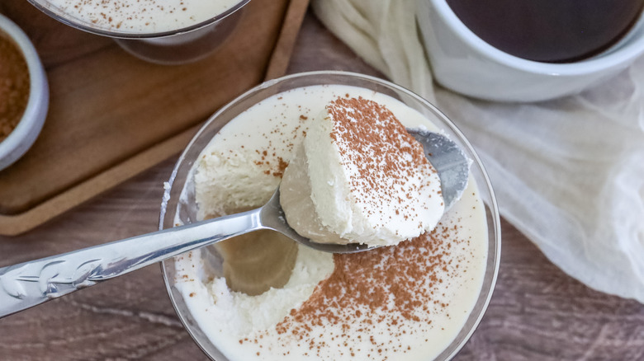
the panna cotta dessert @ (359, 178) width across	4.0 cm.
